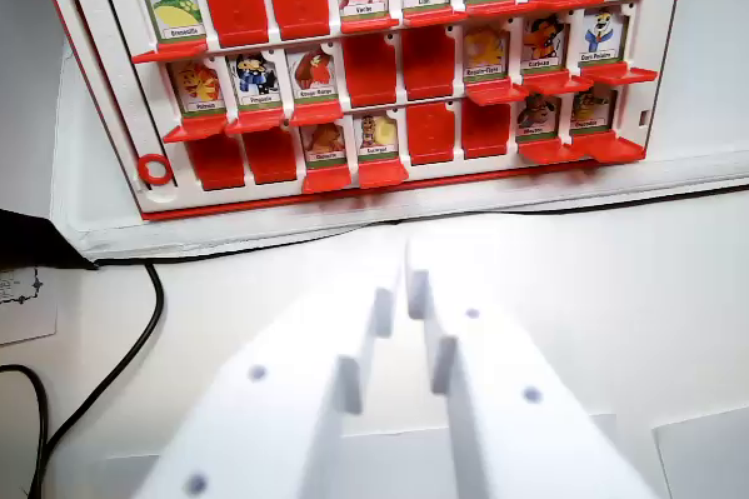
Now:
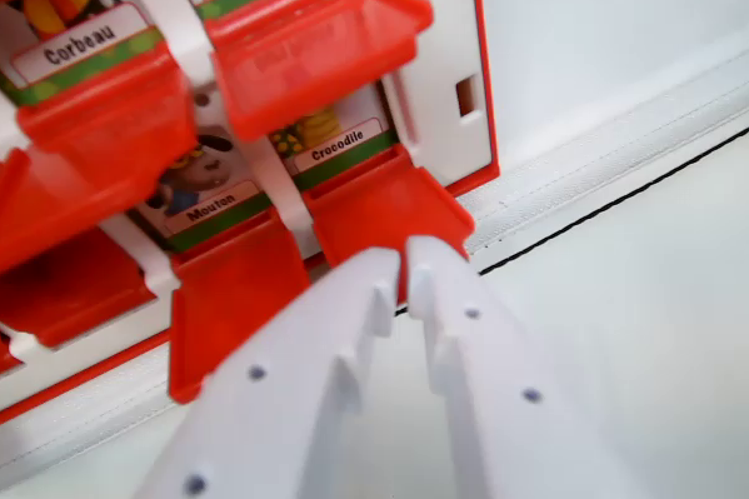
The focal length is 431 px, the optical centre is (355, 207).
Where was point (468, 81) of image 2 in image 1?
[646, 112]
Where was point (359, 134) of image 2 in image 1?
[595, 122]
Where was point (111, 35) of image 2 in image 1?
[548, 64]
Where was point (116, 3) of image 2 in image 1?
[555, 56]
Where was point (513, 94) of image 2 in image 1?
[657, 130]
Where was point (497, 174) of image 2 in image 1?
[643, 157]
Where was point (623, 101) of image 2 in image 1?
[703, 151]
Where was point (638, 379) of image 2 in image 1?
[688, 279]
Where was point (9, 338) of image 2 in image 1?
[454, 146]
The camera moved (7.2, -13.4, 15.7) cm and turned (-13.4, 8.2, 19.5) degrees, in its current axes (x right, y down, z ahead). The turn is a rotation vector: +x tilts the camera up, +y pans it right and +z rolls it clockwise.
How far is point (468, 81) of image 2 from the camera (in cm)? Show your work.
In image 1: (646, 112)
Lens distortion: small
Corrected for the turn = (646, 112) rotated by (13.4, -8.2, -19.5) degrees = (524, -75)
Shift in y = -75 − 81 = -156 px
Pixels from centre = -75 − 207 = -282 px
Depth = (focal length × move down − pixels from centre × move ahead) / shift = (431 × (-13.4) − (-282) × 15.7) / (-156) = (-5775.4 − (-4427.4)) / (-156) = -1348 / (-156) = 8.6 cm
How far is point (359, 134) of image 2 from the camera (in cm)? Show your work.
In image 1: (595, 122)
Lens distortion: small
Corrected for the turn = (595, 122) rotated by (13.4, -8.2, -19.5) degrees = (480, -49)
Shift in y = -49 − 134 = -183 px
Pixels from centre = -49 − 207 = -256 px
Depth = (focal length × move down − pixels from centre × move ahead) / shift = (431 × (-13.4) − (-256) × 15.7) / (-183) = (-5775.4 − (-4019.2)) / (-183) = -1756.2 / (-183) = 9.6 cm
